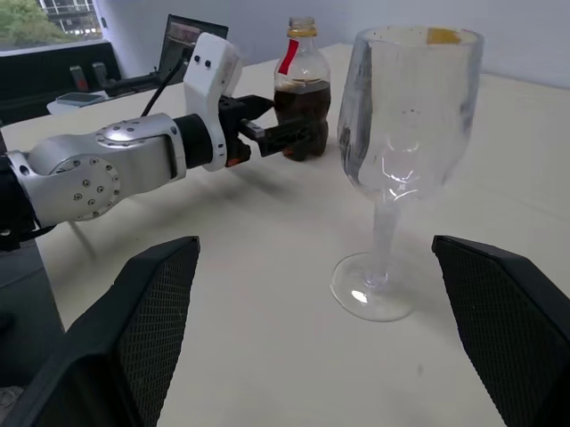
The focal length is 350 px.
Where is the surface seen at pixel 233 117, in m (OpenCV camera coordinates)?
(-0.045, -0.092, 0.332)

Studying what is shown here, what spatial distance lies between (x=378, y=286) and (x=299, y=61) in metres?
0.250

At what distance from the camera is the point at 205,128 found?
0.315 metres

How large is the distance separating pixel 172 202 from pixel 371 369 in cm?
25.8

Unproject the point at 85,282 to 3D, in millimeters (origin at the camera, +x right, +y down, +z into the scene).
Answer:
(-162, 56, 289)

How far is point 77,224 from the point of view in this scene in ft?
1.150

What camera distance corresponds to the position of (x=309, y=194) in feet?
1.249

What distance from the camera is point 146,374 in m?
0.065

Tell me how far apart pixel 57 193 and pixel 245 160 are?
0.564 ft

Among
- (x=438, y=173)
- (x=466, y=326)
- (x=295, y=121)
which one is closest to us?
(x=466, y=326)

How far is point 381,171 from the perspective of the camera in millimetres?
182

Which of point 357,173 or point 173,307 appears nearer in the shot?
point 173,307

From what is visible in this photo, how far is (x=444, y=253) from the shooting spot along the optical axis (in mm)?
98

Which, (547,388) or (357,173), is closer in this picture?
(547,388)

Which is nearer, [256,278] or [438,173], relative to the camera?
[438,173]

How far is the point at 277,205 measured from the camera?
36.5 cm

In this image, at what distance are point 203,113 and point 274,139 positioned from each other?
0.076m

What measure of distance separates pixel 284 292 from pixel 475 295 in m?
0.200

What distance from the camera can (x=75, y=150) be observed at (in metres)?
0.253

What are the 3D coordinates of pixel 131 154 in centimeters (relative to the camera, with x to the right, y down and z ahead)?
(-11.8, -4.8, 27.5)

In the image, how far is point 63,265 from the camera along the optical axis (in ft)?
1.007

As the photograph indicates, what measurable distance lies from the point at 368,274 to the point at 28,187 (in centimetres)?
25.7

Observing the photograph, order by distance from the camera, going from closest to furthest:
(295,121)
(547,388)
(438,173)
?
1. (547,388)
2. (438,173)
3. (295,121)
